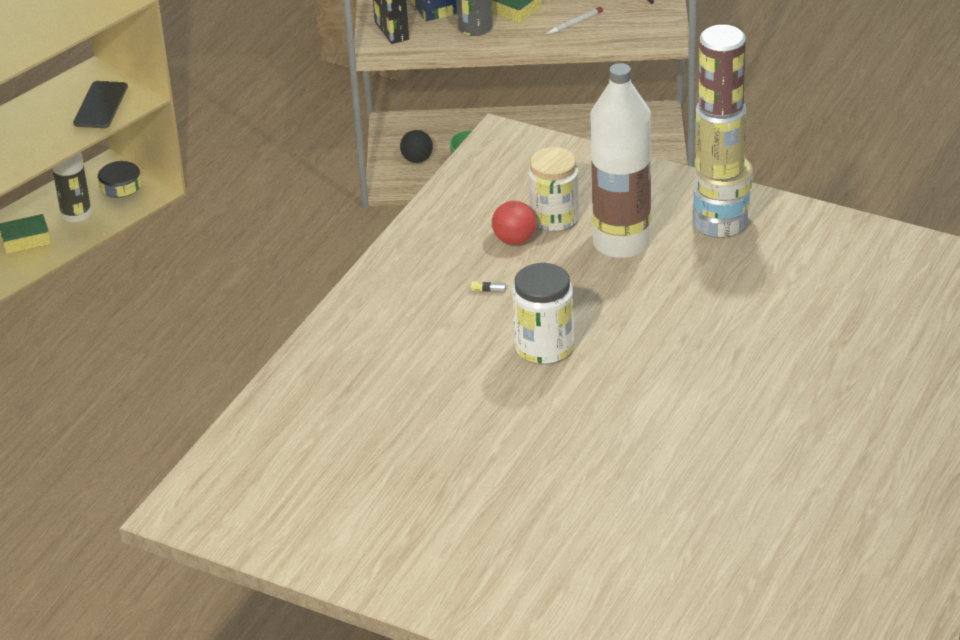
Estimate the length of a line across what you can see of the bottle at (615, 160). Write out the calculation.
Actual span ≈ 8.7 cm
Endpoints: (591, 160), (650, 160)
Span in the image = 650 - 591 = 59 px
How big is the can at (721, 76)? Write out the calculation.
Actual span ≈ 13.4 cm
Endpoints: (720, 116), (723, 25)
Span in the image = √((723 - 720)² + (116 - 25)²) = 91 px
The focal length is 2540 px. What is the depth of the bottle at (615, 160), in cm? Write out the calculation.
Depth = focal length · actual span / span in the image = 2540 · 8.7 / 59 = 374.5 cm
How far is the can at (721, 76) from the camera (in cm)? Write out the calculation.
Depth = focal length · actual span / span in the image = 2540 · 13.4 / 91 = 374.0 cm
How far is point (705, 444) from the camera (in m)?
3.51
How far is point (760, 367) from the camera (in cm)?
362.9
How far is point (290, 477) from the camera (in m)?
3.49
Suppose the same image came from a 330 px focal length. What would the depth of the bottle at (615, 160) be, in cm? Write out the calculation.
Depth = focal length · actual span / span in the image = 330 · 8.7 / 59 = 48.7 cm
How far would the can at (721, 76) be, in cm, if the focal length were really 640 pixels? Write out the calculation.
Depth = focal length · actual span / span in the image = 640 · 13.4 / 91 = 94.2 cm
